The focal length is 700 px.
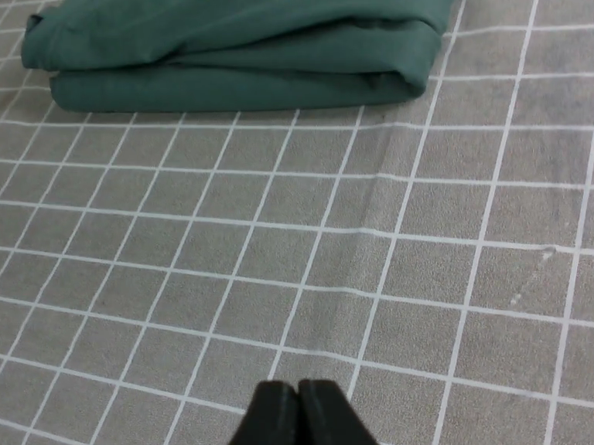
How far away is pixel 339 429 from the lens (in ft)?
0.310

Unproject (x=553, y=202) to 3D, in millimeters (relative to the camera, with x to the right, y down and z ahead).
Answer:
(138, -11, 384)

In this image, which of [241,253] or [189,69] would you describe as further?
[189,69]

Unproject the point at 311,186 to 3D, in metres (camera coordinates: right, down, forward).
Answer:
(0.009, -0.023, 0.453)

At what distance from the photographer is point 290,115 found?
0.496m

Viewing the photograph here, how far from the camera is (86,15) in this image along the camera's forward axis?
22.04 inches

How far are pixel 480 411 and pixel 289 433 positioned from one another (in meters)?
0.265

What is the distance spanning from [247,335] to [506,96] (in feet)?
0.699

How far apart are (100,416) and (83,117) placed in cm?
28.2

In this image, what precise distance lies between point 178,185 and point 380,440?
0.799ft

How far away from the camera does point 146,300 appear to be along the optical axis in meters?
0.452

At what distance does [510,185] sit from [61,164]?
0.358 meters

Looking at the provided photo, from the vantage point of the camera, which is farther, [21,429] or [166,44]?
[166,44]

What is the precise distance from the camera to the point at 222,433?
0.374 metres

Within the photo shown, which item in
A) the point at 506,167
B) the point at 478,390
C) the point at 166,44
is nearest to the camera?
the point at 478,390

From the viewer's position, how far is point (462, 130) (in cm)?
43.2

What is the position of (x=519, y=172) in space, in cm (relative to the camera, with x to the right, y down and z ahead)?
(12.5, -2.8, 40.1)

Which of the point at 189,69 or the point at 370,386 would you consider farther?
the point at 189,69

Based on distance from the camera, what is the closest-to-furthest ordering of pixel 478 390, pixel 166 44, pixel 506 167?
1. pixel 478 390
2. pixel 506 167
3. pixel 166 44

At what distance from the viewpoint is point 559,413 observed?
0.324 m

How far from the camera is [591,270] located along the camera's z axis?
0.356 m

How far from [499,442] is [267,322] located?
14.2 cm

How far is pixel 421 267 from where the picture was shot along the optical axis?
1.280 ft
